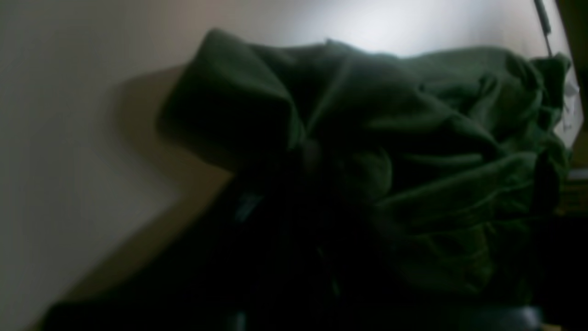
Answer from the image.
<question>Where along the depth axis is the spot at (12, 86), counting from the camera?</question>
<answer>Around 6.9 centimetres.</answer>
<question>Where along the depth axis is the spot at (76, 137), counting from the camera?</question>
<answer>Around 7.7 centimetres.</answer>
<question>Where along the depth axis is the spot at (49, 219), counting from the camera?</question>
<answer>Around 7.3 centimetres.</answer>
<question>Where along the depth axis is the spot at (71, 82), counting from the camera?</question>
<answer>Around 7.7 centimetres.</answer>
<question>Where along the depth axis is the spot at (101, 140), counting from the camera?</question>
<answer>Around 8.1 centimetres.</answer>
